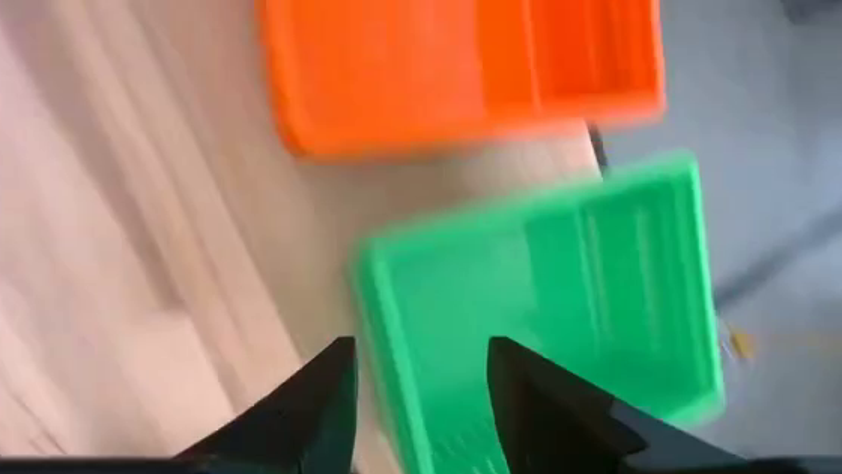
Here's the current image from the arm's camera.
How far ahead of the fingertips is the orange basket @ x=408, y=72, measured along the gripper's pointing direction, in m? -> 0.313 m along the approach axis.
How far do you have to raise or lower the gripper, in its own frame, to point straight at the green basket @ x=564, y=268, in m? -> It's 0.093 m down.
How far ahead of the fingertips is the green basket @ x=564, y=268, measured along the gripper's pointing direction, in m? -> 0.309 m along the approach axis.
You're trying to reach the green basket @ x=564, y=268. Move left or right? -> Pretty sure it's right.
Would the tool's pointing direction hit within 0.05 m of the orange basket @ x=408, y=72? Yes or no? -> No.
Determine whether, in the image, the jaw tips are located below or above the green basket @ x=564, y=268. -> In the image, the jaw tips are below the green basket @ x=564, y=268.
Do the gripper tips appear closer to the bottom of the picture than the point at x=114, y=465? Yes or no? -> No.
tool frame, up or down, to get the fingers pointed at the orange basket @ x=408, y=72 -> It's up in the gripper's frame.
